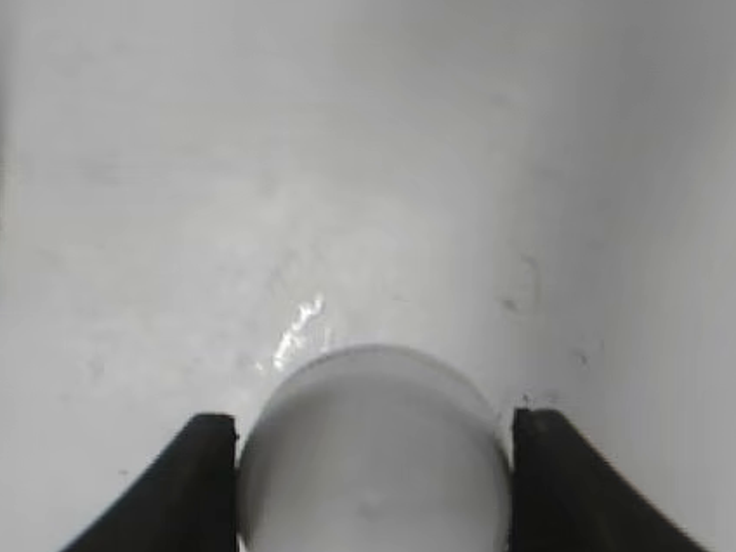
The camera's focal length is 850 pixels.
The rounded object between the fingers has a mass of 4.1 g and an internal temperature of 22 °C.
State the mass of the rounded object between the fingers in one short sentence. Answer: The rounded object has a mass of 4.1 g.
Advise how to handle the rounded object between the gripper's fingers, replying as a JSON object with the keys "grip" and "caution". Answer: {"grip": "hold it evenly from both sides with light, steady pressure", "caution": "its curved surface may slip, so move slowly and avoid squeezing hard"}
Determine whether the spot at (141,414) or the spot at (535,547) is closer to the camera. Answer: spot at (535,547)
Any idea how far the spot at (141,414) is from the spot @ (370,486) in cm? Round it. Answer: 18
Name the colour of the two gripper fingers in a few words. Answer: Black or very dark grey.
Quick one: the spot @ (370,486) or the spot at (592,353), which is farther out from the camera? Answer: spot at (592,353)
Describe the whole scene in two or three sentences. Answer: A rounded, pale grey object sits at the bottom of the view between two dark gripper fingers. Behind it is a blurry, light grey surface with scattered small marks and a bright shiny patch. The right side of the background is shaded in places.
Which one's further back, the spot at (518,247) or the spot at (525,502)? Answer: spot at (518,247)
